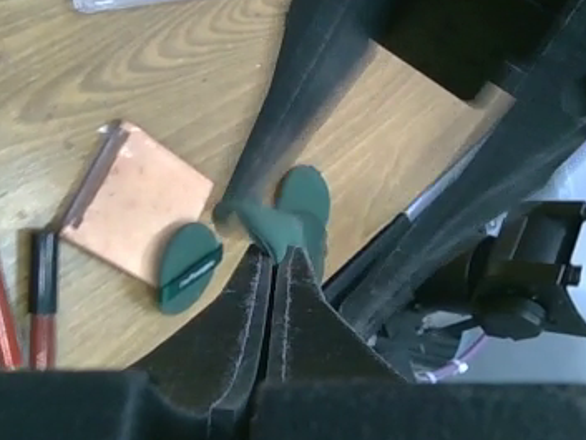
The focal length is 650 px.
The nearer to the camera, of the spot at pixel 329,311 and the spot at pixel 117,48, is the spot at pixel 329,311.
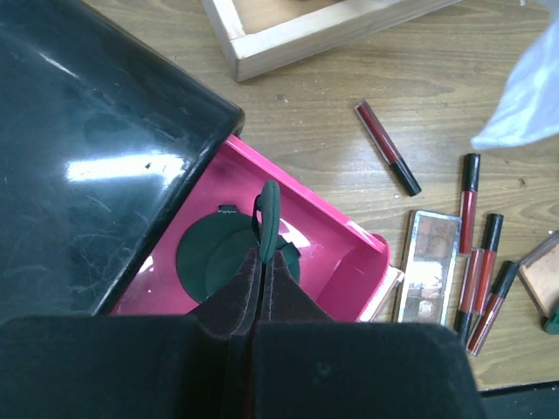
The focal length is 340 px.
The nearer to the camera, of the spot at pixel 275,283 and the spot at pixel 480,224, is the spot at pixel 275,283.
